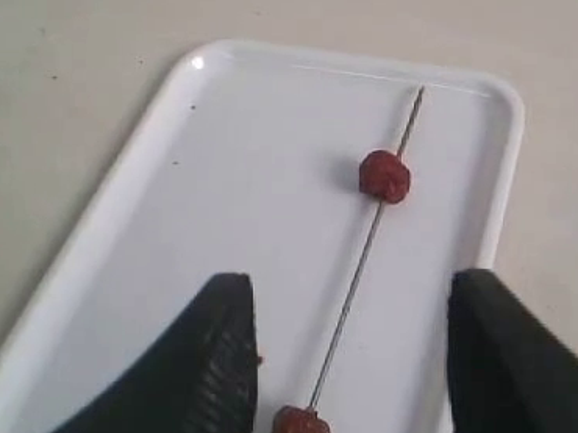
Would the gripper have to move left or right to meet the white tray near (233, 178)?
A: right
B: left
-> B
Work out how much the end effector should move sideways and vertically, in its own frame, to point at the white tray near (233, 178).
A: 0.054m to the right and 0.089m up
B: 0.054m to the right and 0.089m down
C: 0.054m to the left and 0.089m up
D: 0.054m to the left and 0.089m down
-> D
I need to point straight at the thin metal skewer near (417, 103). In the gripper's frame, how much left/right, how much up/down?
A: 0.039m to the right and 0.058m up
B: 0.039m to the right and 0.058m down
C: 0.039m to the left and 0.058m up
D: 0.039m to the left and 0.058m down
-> B
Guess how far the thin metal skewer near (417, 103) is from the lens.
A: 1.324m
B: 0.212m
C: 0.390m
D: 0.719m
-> C
